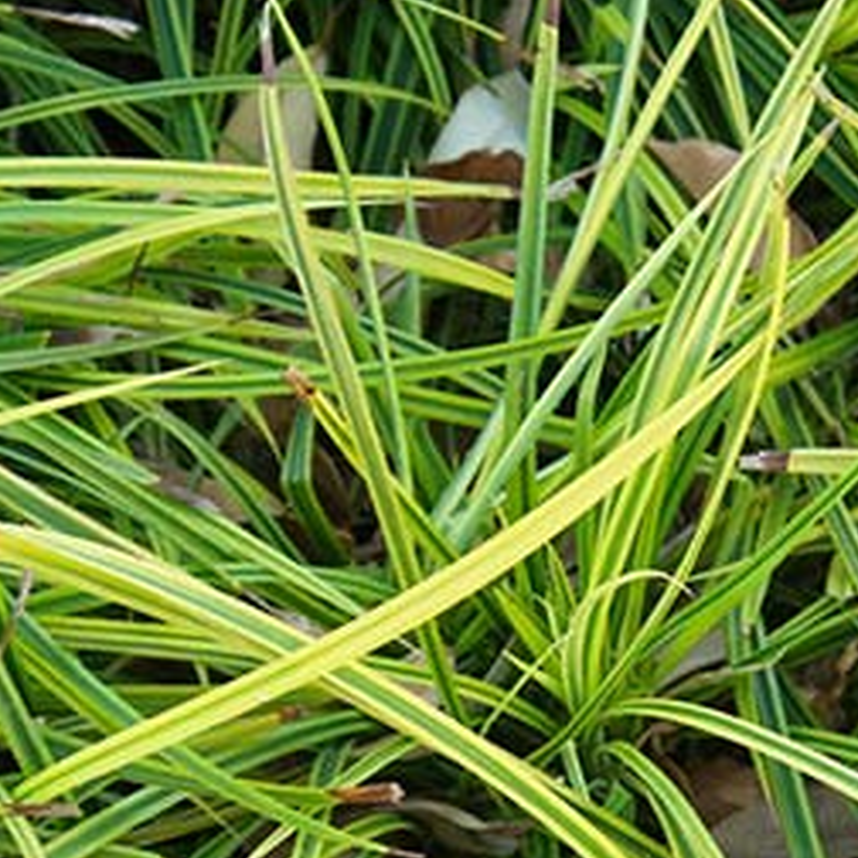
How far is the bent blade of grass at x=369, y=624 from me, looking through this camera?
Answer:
64.4 centimetres.
